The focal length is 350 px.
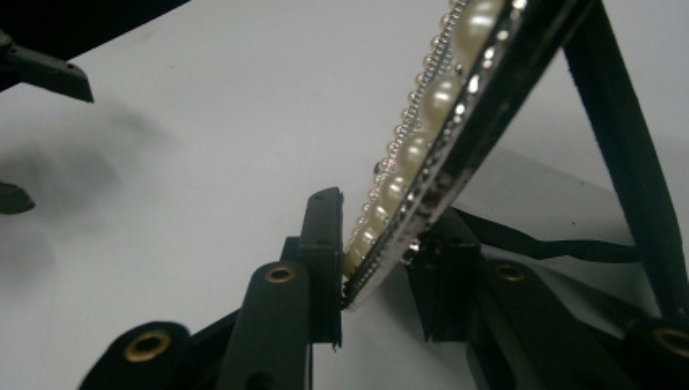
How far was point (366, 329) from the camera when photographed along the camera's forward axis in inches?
5.40

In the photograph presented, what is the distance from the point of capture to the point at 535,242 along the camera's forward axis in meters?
0.14

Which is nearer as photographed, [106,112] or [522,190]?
[522,190]

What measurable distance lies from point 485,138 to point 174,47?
0.39 meters

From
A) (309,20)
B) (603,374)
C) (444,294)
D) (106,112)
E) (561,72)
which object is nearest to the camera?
(603,374)

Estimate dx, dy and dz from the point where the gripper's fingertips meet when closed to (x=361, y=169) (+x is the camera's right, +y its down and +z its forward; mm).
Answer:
(1, -20, 81)

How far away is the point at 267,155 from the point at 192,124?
8.0 cm

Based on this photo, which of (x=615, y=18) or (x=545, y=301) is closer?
(x=545, y=301)

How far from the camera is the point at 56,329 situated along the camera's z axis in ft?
0.55

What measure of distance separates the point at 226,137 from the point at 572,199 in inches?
7.97

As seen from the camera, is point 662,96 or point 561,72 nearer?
point 662,96

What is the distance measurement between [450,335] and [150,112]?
28.6 cm

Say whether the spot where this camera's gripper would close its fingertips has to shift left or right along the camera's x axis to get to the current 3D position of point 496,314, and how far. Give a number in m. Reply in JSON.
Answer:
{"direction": "right", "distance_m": 0.017}

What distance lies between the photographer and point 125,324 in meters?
0.16

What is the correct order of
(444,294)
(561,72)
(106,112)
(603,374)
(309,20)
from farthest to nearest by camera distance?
(309,20) → (106,112) → (561,72) → (444,294) → (603,374)

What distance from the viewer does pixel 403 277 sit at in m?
0.15

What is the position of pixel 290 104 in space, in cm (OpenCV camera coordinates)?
(-3.8, -6.3, 24.8)

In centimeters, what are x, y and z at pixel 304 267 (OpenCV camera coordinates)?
(-0.8, 1.5, 7.4)

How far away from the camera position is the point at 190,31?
374 mm

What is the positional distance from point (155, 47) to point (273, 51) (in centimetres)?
14.8

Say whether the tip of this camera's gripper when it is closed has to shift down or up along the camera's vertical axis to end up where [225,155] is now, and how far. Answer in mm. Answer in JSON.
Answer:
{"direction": "up", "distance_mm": 32}

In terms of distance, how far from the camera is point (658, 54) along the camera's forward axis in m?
0.20

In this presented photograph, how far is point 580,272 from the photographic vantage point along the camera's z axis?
135 mm

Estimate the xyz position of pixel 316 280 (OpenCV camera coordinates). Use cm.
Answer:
(-0.6, 1.8, 7.5)

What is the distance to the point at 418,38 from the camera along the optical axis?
10.74 inches

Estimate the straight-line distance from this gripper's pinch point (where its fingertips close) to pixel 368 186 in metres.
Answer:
0.07

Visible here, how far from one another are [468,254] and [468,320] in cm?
1.4
